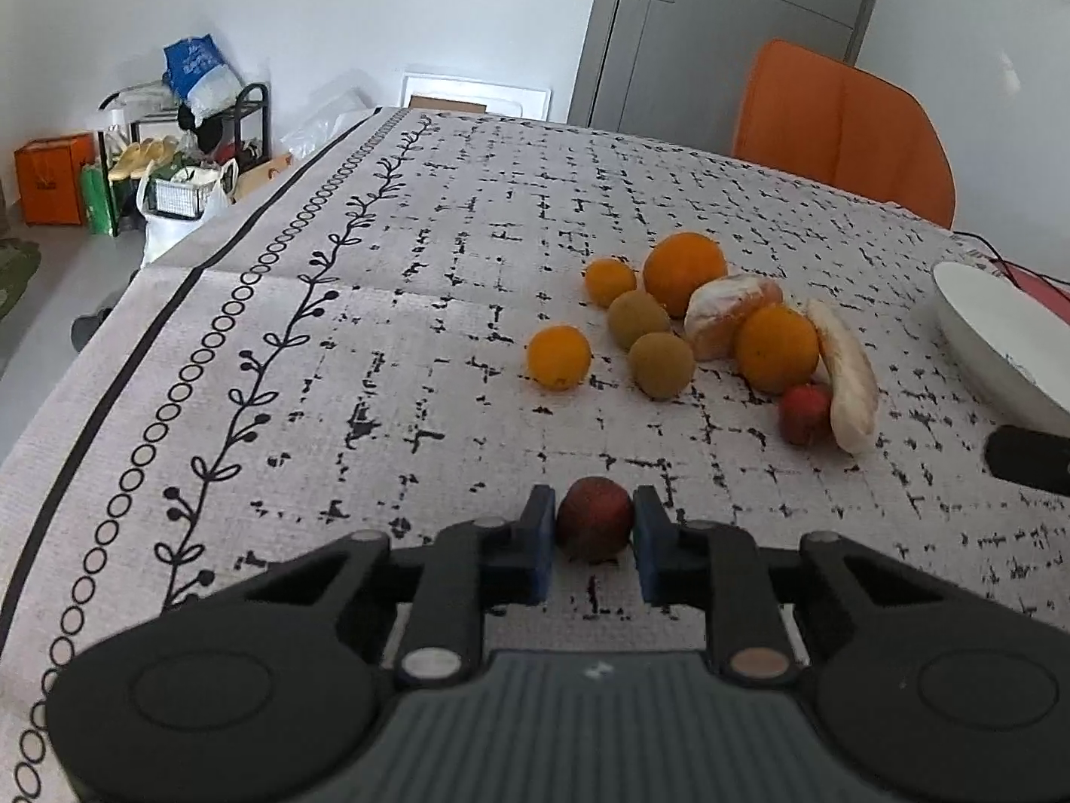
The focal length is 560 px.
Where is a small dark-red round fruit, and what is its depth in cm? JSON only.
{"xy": [594, 517], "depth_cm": 13.8}
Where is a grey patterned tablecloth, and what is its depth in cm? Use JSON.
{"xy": [317, 344], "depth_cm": 20.5}
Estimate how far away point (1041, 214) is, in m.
0.871
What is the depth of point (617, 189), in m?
0.404
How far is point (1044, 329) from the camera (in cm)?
36.1
